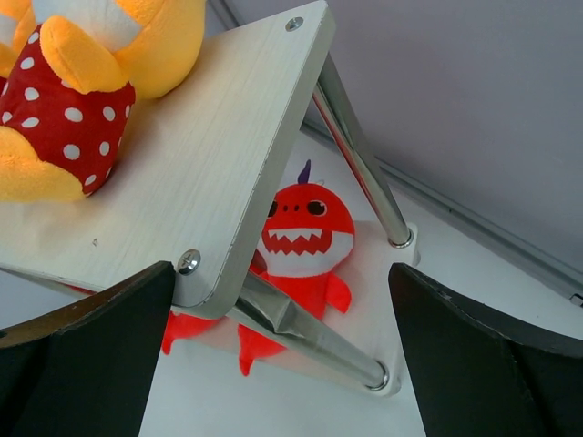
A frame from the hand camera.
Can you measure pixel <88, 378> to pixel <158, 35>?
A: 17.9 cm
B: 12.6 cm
A
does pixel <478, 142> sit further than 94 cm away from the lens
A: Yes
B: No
B
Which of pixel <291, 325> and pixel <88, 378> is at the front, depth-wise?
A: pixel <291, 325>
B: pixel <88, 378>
B
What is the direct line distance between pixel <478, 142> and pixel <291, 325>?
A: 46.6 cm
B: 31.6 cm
B
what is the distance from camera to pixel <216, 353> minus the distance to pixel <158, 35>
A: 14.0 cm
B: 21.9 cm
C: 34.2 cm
C
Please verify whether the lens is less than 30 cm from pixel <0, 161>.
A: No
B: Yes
B
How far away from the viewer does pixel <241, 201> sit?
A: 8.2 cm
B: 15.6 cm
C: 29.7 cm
B
